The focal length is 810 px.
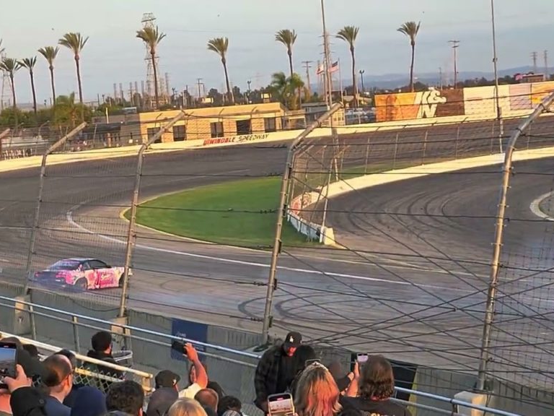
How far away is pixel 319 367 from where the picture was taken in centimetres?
425

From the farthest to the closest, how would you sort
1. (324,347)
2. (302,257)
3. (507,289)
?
(302,257)
(507,289)
(324,347)

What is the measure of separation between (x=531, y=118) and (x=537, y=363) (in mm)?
4313

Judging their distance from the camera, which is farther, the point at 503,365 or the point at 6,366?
the point at 503,365

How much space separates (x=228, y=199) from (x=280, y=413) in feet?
95.3

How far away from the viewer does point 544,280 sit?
1511 centimetres

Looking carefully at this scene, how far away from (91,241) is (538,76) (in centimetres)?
5188

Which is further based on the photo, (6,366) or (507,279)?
(507,279)

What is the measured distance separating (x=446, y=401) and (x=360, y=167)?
2889 centimetres

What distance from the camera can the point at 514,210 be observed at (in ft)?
80.5

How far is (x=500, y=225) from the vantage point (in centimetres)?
654

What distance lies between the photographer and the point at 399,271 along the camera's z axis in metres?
18.2

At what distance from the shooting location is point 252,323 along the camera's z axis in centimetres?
1440

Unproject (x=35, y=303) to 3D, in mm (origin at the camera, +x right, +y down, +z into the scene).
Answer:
(-3529, 1399, 11893)

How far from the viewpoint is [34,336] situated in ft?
35.5

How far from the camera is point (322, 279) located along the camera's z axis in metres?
18.0

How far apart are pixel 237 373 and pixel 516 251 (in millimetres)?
11130

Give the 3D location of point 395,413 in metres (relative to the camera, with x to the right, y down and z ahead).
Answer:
(0.65, 1.13, 4.43)

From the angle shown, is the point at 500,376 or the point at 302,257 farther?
the point at 302,257

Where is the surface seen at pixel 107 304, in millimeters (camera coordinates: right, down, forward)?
(-2297, 1308, 11017)

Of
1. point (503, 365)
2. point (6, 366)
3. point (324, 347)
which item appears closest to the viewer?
point (6, 366)

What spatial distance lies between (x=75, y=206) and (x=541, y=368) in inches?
955

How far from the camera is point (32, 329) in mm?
11020
